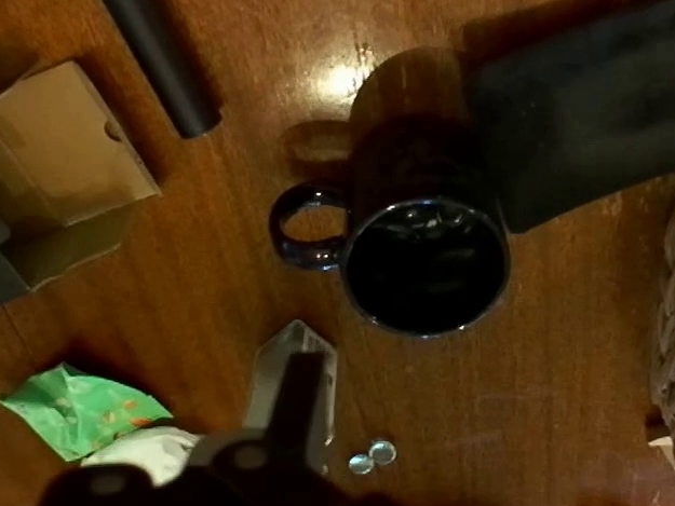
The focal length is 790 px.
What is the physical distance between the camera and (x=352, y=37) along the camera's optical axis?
1.380ft

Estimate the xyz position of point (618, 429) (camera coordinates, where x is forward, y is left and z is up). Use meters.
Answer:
(0.565, -0.207, -0.130)

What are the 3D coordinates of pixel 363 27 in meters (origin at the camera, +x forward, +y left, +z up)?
(0.417, -0.014, 0.117)

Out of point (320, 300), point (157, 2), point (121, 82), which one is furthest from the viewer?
point (320, 300)

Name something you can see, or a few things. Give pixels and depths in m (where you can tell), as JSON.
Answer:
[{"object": "clear glass jar", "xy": [267, 381]}, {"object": "glossy black mug", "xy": [427, 265], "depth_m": 0.418}]

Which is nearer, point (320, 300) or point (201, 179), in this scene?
point (201, 179)

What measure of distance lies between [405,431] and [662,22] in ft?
1.068

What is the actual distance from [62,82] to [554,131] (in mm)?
261

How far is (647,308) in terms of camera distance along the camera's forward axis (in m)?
0.505

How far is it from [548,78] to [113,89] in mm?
230

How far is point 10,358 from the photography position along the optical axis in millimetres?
549

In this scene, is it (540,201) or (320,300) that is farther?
(320,300)

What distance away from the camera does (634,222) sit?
0.472 metres

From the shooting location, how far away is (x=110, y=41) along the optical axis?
16.79 inches

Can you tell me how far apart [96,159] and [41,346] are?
0.510 feet

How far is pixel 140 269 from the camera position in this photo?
0.505m

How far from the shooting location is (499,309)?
0.511 m

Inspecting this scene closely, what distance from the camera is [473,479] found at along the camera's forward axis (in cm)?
60.1
